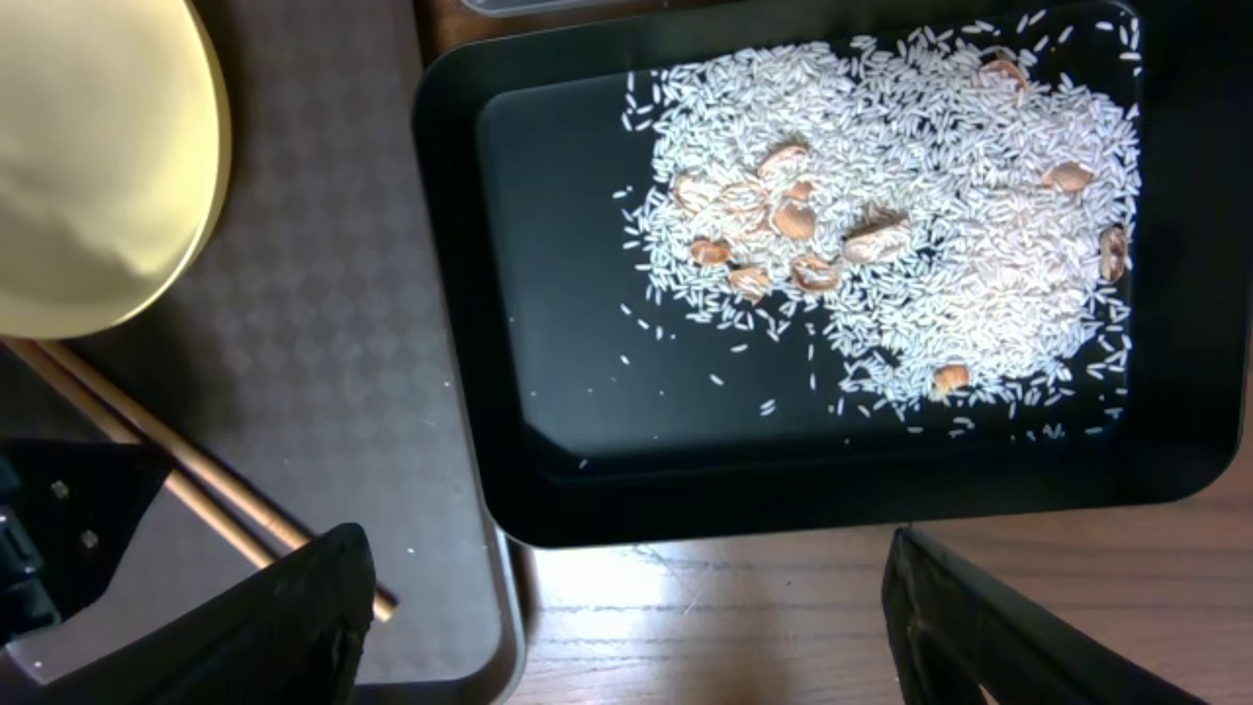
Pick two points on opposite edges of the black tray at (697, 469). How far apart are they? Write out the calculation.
Actual size ≈ 27.9 cm
Edge pixels: (449, 290), (1238, 230)
Size in the image = √((1238 - 449)² + (290 - 230)²) = 791 px
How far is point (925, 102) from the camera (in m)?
0.235
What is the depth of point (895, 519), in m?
0.239
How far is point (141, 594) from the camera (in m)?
0.319
